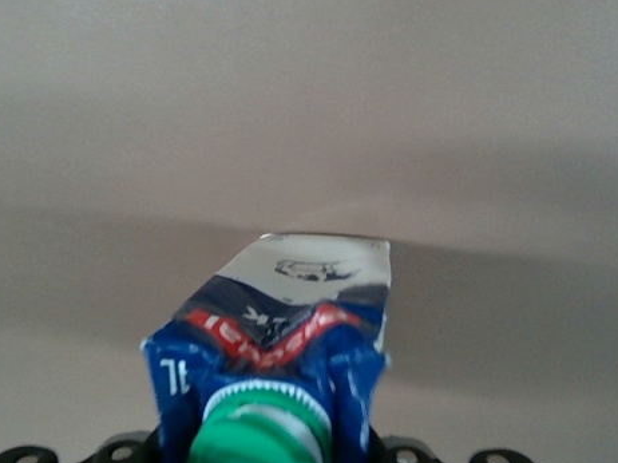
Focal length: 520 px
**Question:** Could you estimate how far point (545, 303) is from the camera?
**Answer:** ~295mm

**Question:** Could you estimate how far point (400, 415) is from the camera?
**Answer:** ~329mm

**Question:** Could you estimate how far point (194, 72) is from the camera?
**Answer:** ~275mm

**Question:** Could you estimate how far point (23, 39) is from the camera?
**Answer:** ~279mm

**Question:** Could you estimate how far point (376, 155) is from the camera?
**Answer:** ~279mm

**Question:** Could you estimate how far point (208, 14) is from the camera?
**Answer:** ~265mm

